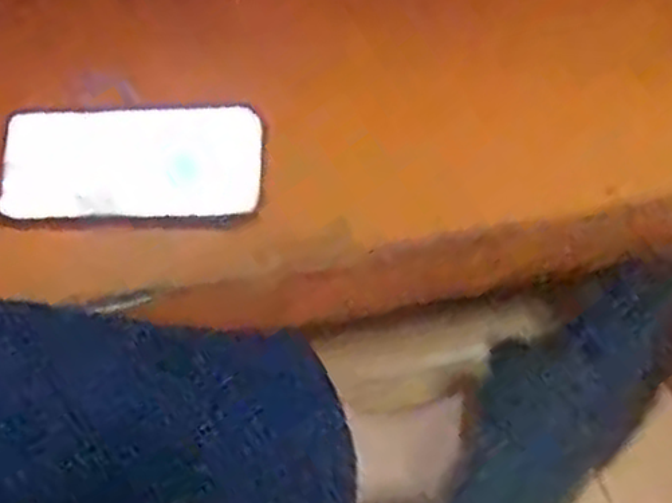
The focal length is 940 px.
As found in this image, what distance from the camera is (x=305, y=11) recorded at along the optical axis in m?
0.626

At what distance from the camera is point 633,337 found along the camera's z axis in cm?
60.7

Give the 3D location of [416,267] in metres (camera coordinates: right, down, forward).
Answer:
(0.051, 0.010, 0.596)

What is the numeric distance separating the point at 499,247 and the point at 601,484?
0.543ft

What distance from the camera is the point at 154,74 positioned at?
634 mm

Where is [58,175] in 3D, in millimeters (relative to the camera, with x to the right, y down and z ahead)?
(-171, -47, 581)

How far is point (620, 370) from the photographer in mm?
610

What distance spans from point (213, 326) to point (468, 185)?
182 millimetres

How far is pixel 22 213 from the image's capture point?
1.891 feet

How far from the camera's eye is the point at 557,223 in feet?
1.955

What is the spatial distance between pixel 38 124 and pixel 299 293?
195mm

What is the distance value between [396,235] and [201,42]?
0.610 feet

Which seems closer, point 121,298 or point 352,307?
point 121,298

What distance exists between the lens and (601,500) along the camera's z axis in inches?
23.32

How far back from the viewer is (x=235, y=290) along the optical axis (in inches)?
22.73

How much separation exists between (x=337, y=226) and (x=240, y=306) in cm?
7.9

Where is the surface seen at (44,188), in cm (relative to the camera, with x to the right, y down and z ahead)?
(-17.8, -3.9, 57.8)

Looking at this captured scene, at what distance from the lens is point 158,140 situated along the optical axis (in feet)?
1.912

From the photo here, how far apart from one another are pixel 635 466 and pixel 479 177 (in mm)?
211
